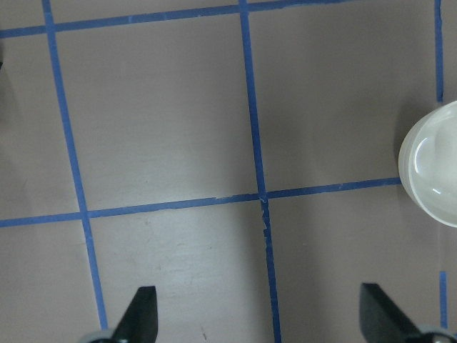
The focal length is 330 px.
how much do we shift the wrist sideways to center the fingers on the bowl at 427,157
[inches] Tell me briefly. Answer: From here, 9.8 inches to the right.
How far does the hand need to go straight ahead to be even with the bowl at 427,157 in inches? Answer in a sentence. Answer: I'd say 11.4 inches.
For the bowl at 427,157, give the up-or-down offset from the gripper's boresight in the wrist image. [inches] Answer in a sentence. Answer: Jog 1.8 inches up.
